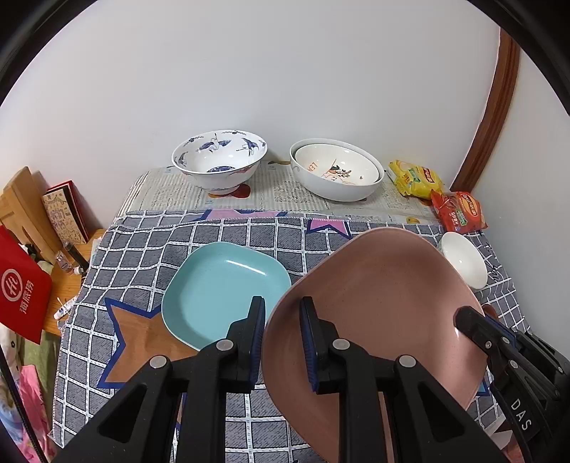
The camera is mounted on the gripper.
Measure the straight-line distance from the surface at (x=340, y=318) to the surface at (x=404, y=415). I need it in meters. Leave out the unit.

0.086

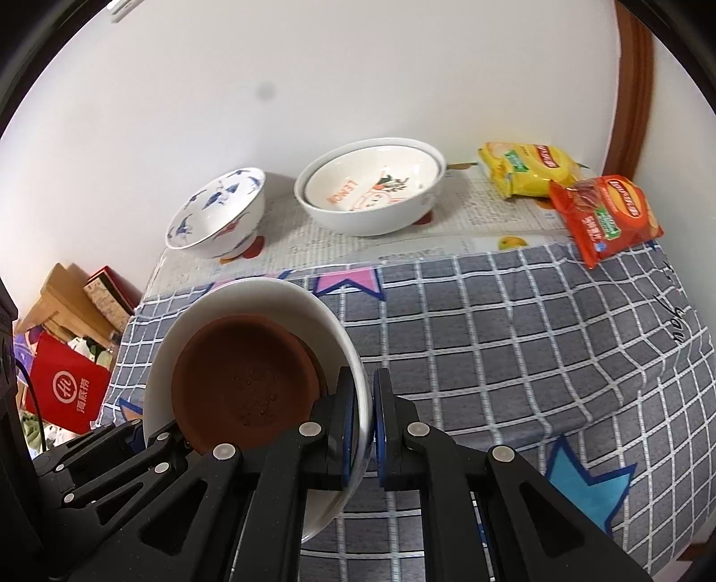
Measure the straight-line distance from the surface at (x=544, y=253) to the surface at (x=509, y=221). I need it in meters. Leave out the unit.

0.071

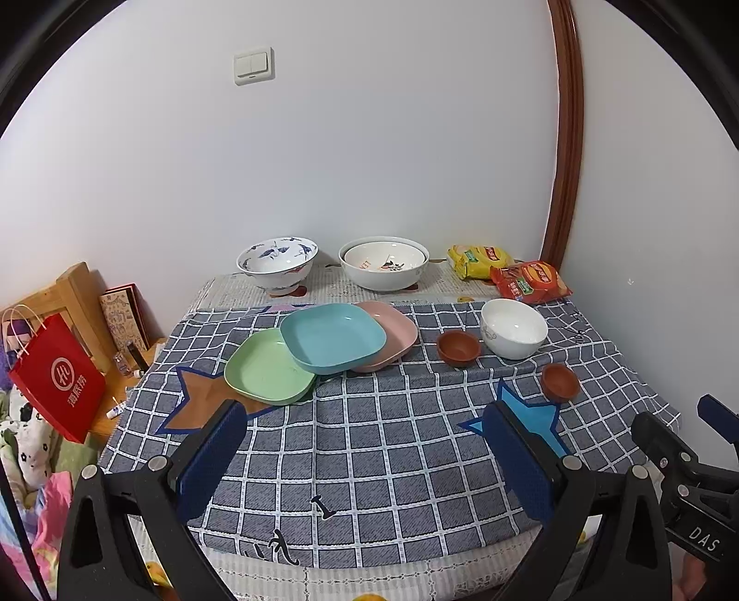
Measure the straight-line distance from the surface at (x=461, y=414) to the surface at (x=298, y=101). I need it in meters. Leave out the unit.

0.685

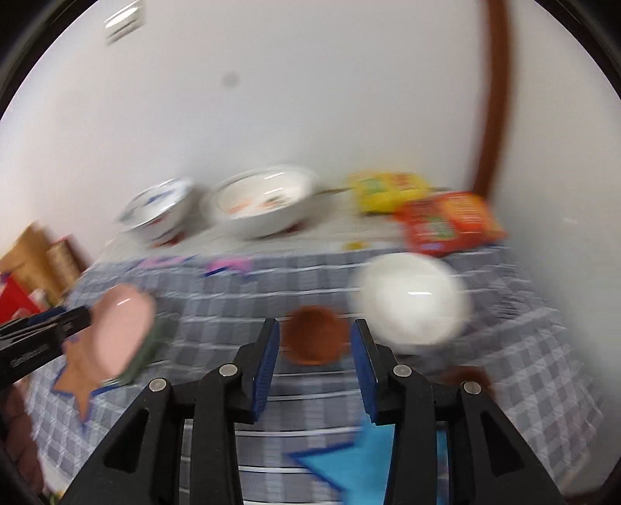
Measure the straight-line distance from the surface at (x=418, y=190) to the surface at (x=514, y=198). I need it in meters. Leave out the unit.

0.268

